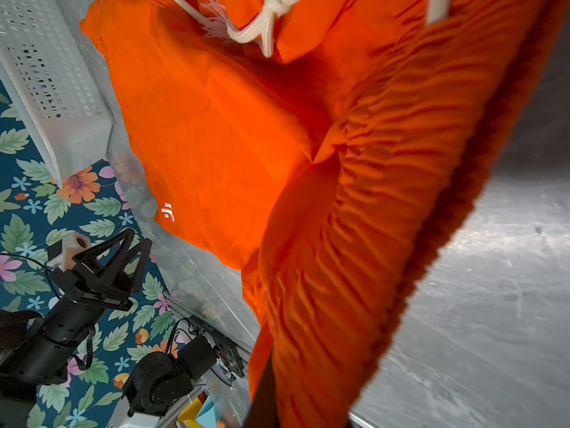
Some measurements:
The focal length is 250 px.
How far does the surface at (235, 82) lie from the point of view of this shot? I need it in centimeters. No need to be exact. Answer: 14 cm
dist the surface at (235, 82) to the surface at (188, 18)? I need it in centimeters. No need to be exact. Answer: 9 cm
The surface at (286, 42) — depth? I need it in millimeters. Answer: 120 mm
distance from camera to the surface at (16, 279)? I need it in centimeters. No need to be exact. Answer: 59 cm
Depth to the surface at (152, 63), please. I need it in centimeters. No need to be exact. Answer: 26 cm
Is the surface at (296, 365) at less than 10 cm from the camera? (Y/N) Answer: Y
